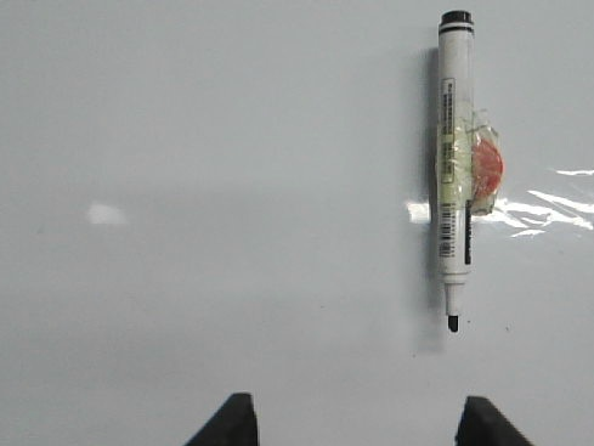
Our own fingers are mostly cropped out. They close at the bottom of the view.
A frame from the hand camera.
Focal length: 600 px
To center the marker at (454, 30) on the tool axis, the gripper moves 0.044 metres to the right and 0.076 metres up.
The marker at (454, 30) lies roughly 0.200 metres from the fingertips.
